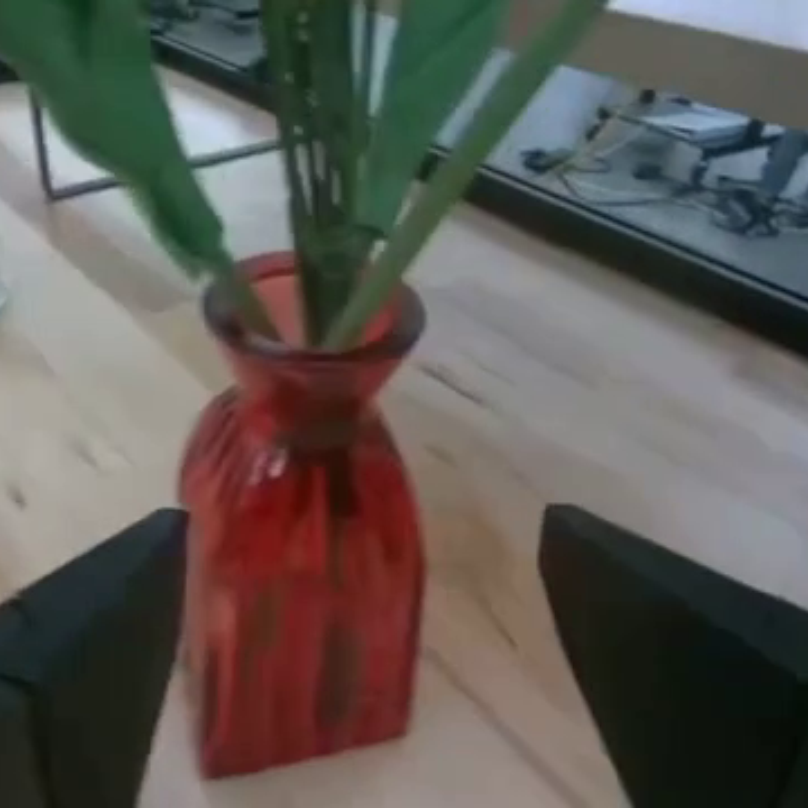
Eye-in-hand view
Query: In this picture, the green leaf at (445, 34) is left of the gripper or right? Reply in plain English.
Result: Easy: right.
Query: Say whether the stem at (546, 52) is less than 14 cm from the pincer tips.
Result: yep
Query: How far ahead of the fingertips, along the approach axis, is the green leaf at (445, 34)? Measure in cm. Round it. Reply in plain English.
Result: It's 3 cm.
Query: In the image, to point at the green leaf at (445, 34), up or down for the end effector? Reply in plain English.
Result: Shift up, then it points at the green leaf at (445, 34).
